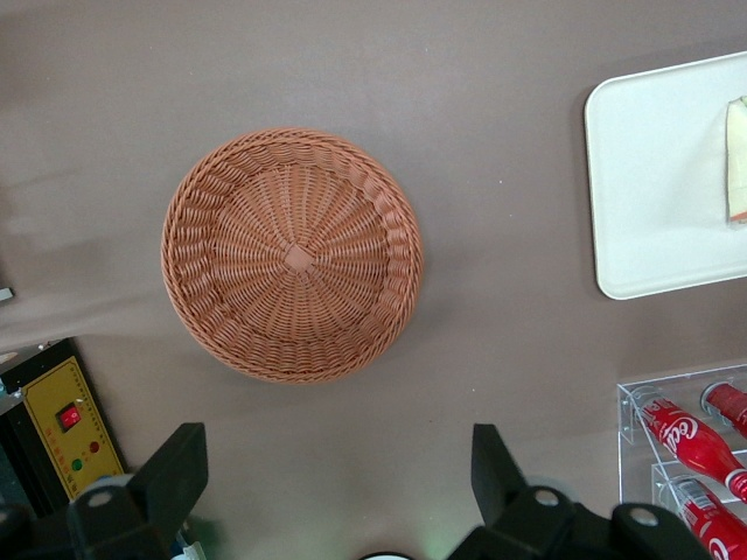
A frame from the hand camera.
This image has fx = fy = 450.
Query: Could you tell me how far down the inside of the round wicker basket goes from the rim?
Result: 4.5 centimeters.
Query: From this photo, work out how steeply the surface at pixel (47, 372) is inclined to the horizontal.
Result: 89°.
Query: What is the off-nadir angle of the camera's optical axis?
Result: 13°.
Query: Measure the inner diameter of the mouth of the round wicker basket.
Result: 27.3 centimeters.
